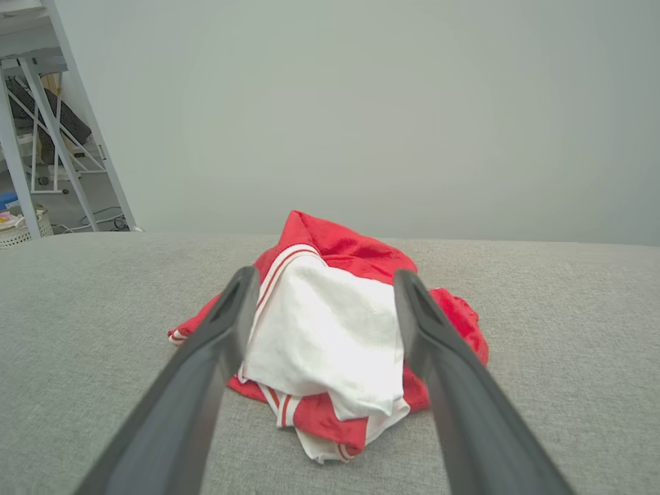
Q: Tell me which of the spot at (59, 324) and the spot at (601, 443) is more distant from the lens.
A: spot at (59, 324)
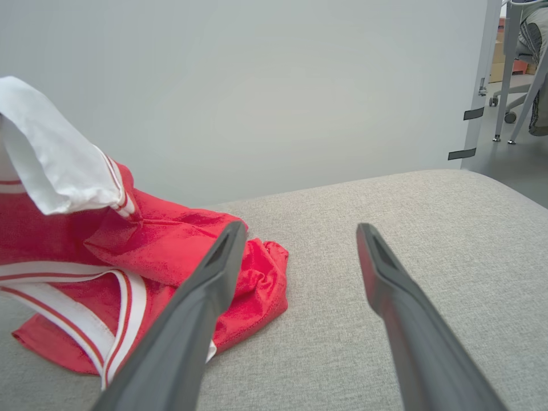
Q: Tell me which of the spot at (289, 353) and the spot at (372, 245) is more distant from the lens.
A: spot at (289, 353)
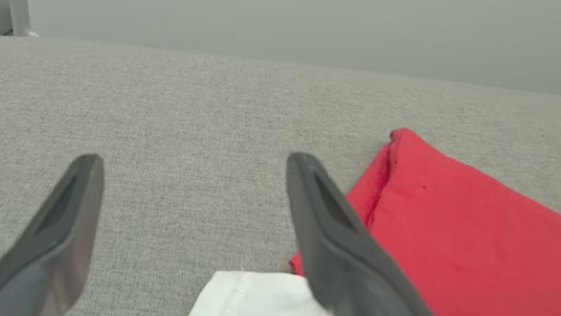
Q: Tell me which of the spot at (98, 36) and the spot at (375, 213) is more distant from the lens.
A: spot at (98, 36)
